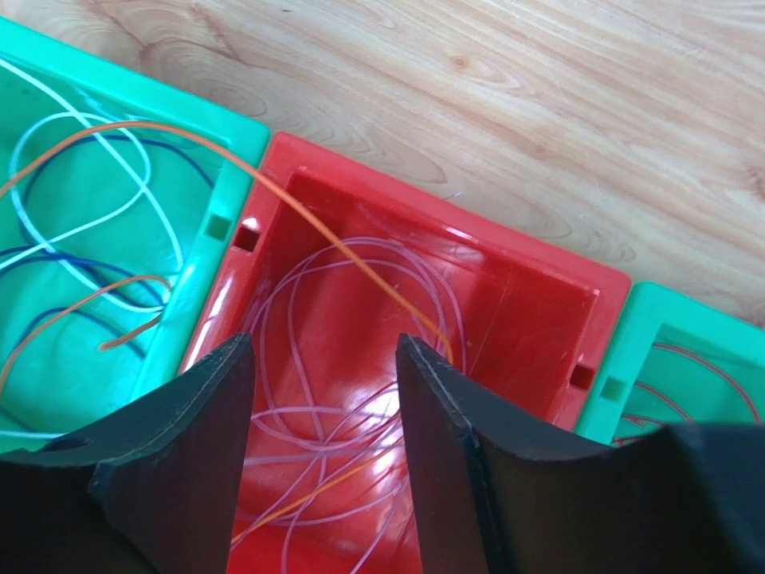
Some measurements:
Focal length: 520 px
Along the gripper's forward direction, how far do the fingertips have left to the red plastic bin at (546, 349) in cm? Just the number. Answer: 1.2
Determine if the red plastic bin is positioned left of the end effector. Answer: no
